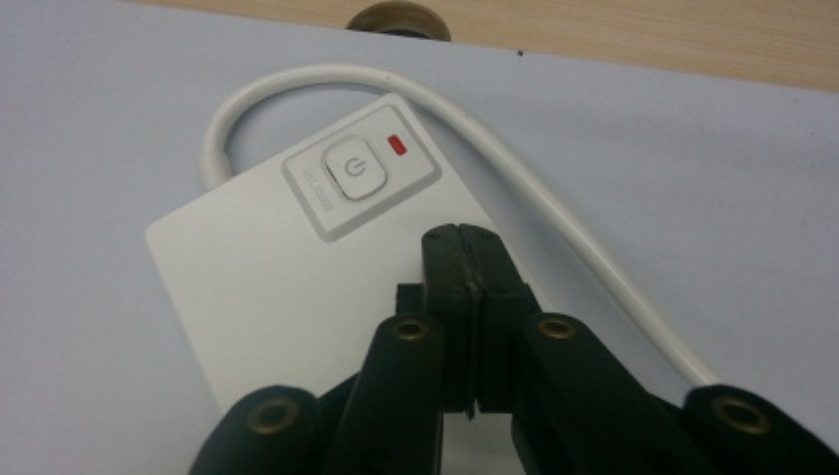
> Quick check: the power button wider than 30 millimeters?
No.
